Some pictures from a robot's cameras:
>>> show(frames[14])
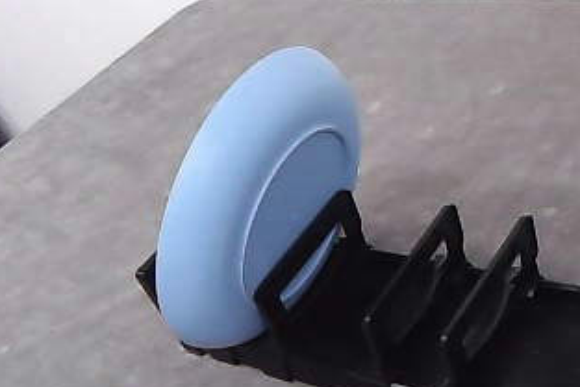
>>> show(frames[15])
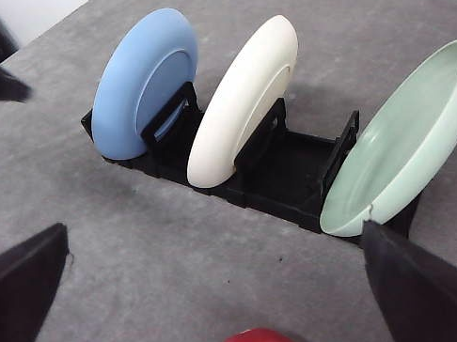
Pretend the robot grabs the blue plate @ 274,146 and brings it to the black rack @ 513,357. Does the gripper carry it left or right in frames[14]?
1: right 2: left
1
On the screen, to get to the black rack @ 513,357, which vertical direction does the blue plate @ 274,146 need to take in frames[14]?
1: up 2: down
2
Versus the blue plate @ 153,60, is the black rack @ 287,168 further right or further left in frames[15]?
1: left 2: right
2
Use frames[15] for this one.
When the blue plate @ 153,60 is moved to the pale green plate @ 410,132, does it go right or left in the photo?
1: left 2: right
2
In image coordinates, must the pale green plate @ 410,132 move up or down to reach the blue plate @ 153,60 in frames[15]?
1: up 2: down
1
